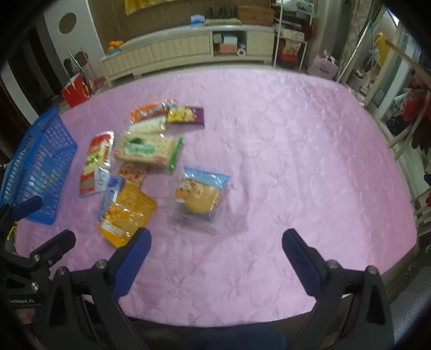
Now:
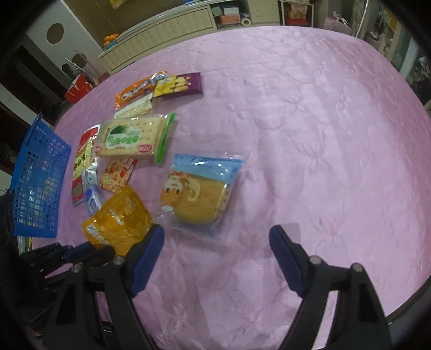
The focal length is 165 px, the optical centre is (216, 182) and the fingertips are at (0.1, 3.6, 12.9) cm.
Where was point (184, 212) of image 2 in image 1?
[191, 205]
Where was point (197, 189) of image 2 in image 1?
[201, 190]
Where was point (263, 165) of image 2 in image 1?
[242, 180]
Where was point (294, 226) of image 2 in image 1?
[260, 219]
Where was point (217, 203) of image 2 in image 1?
[213, 200]
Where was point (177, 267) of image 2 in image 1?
[180, 245]
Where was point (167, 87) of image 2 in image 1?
[178, 115]
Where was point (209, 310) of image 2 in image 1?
[202, 277]
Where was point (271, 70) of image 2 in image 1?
[255, 114]
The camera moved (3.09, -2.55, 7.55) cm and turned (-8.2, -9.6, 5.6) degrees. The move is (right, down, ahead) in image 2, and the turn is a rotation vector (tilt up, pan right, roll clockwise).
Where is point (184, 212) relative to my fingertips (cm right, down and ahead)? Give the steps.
Match in image 1: (191, 205)
Lens distortion: small
Without the rotation = (191, 205) rotated by (8.2, 9.6, -5.6) degrees = (220, 182)
Shift in x = 220 - 184 = 36 px
Pixels from centre = 220 - 216 = 4 px
Depth = (focal length × move right - pixels from centre × move ahead) / shift = (165 × 3.09 - 4 × 7.55) / 36 = (509.85 - 30.2) / 36 = 479.65 / 36 = 13.3 cm
Right of the camera = (x - centre x) × depth / focal length = (184 - 216) × 13.3 / 165 = -2.6 cm
Down from the camera = (y - centre y) × depth / focal length = (212 - 182) × 13.3 / 165 = 2.4 cm
Offset = (right, down, depth) - fingertips = (-2.6, 2.4, 13.3) - (0.1, 3.6, 12.9) = (-2.7, -1.2, 0.4) cm
Would the fingertips close on that exact spot? maybe
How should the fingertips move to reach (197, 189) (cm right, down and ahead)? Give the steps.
Match in image 1: (201, 190)
Lens distortion: small
Without the rotation = (201, 190) rotated by (8.2, 9.6, -5.6) degrees = (228, 166)
Shift in x = 228 - 197 = 31 px
Pixels from centre = 228 - 216 = 12 px
Depth = (focal length × move right - pixels from centre × move ahead) / shift = (165 × 3.09 - 12 × 7.55) / 31 = (509.85 - 90.6) / 31 = 419.25 / 31 = 13.5 cm
Right of the camera = (x - centre x) × depth / focal length = (197 - 216) × 13.5 / 165 = -1.6 cm
Down from the camera = (y - centre y) × depth / focal length = (189 - 182) × 13.5 / 165 = 0.6 cm
Offset = (right, down, depth) - fingertips = (-1.6, 0.6, 13.5) - (0.1, 3.6, 12.9) = (-1.7, -3.0, 0.6) cm
Would the fingertips close on that exact spot? no
